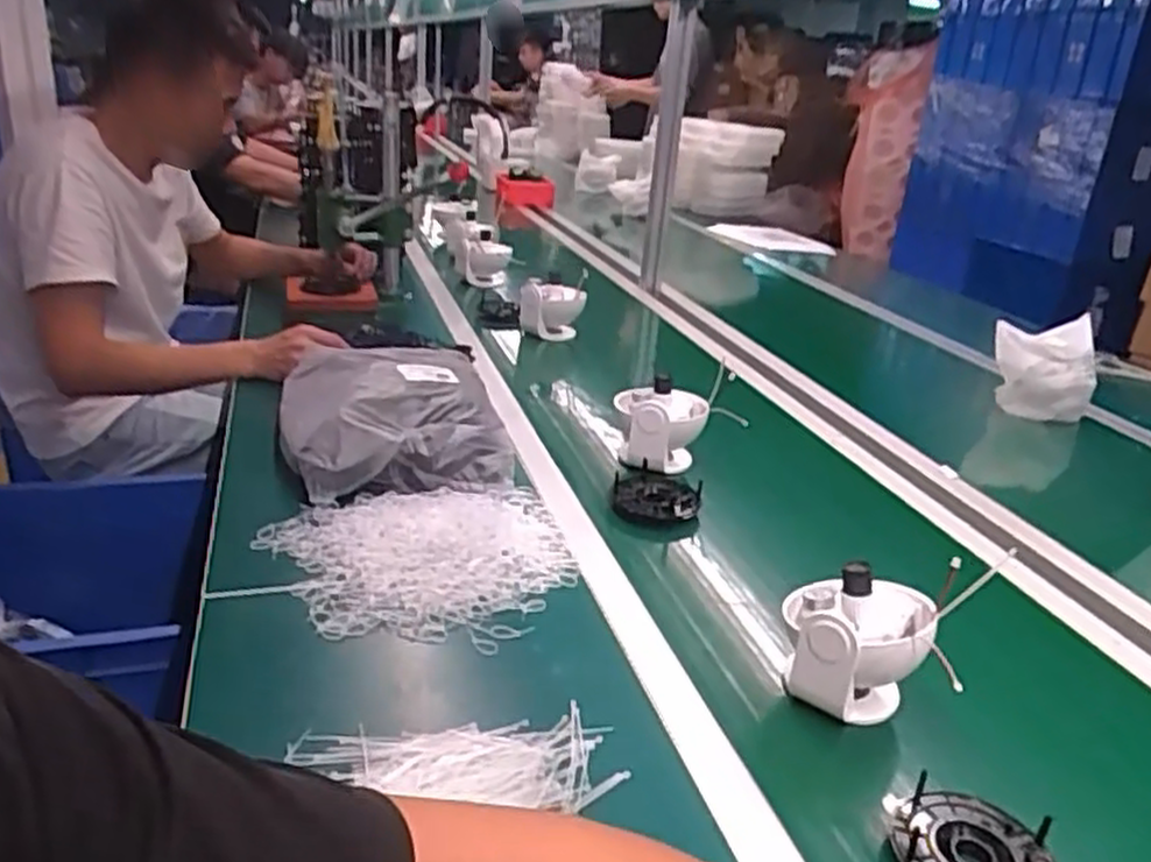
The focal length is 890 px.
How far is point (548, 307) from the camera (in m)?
1.56
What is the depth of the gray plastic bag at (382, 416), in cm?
108.4
